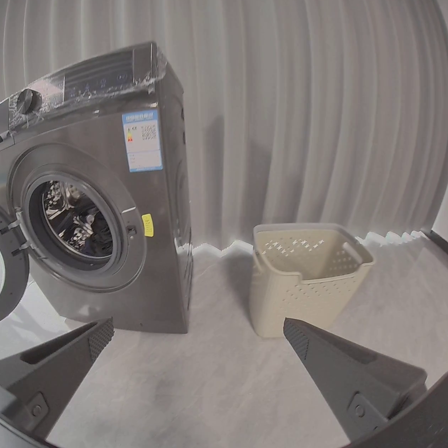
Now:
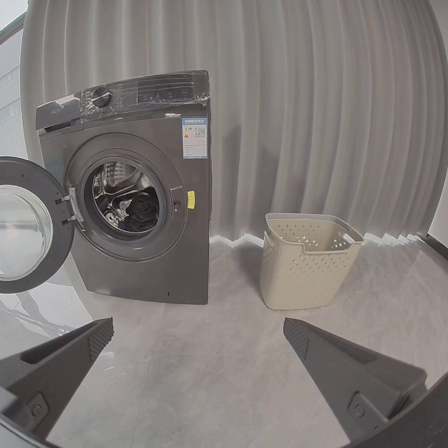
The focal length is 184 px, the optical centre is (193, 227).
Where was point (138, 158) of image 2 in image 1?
[77, 174]
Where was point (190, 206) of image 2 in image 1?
[148, 234]
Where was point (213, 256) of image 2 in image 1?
[197, 269]
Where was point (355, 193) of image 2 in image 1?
[359, 191]
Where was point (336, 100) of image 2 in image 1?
[336, 84]
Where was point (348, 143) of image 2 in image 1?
[351, 134]
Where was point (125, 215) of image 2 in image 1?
[90, 232]
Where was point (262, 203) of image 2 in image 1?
[253, 204]
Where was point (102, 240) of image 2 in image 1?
[61, 269]
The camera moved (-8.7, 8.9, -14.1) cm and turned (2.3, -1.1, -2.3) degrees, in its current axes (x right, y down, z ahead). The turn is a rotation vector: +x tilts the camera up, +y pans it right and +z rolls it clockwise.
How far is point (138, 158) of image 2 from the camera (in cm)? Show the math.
Match in image 1: (77, 174)
Lens distortion: too large to triangulate
Depth ≈ 51.4 cm
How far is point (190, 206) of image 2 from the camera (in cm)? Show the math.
Match in image 1: (148, 234)
Lens distortion: small
Without the rotation = (148, 234) rotated by (-2.3, 1.1, 2.3) degrees = (151, 240)
Shift in x = 151 - 190 = -39 px
Pixels from centre = 151 - 193 = -42 px
Depth = (focal length · move right - pixels from centre · move ahead) / shift = (184 · (-8.7) - (-42) · (-14.1)) / (-39) = (-1600.8 - 592.2) / (-39) = -2193 / (-39) = 56.2 cm
